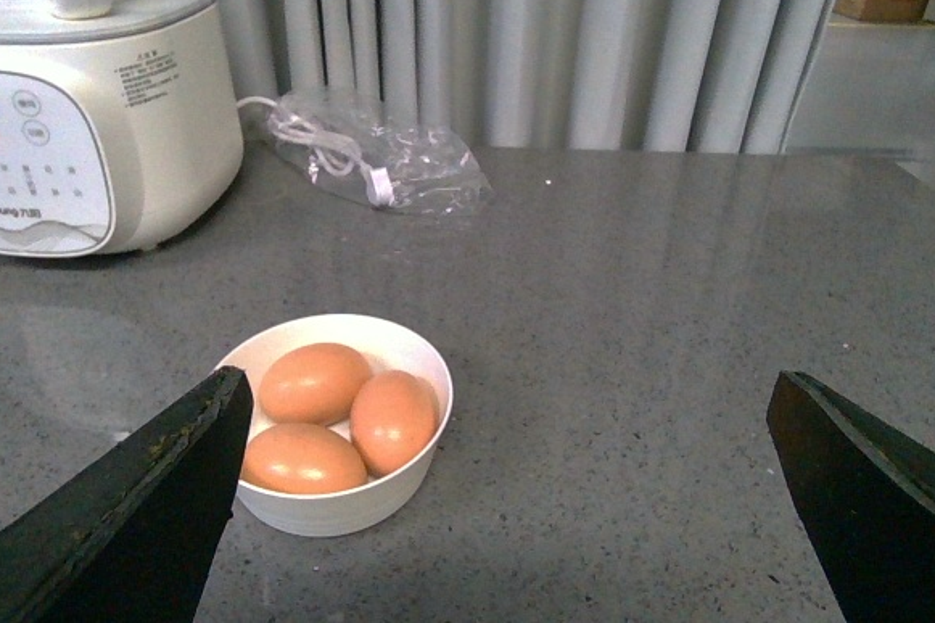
Prompt: How much more forward travel do the fingers need to be level with the egg near (311, 385)? [centimetres] Round it. Tell me briefly.
Response: About 17 centimeters, forward only.

Prompt: How far laterally do the gripper fingers have to travel to be aligned with the egg near (311, 385)? [centimetres] Round it. Tell me briefly.
Response: Roughly 8 centimeters to the left for the egg near (311, 385).

Prompt: does the round white bowl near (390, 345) fall within 20 centimeters of gripper tips
Return a boolean.
Response: False

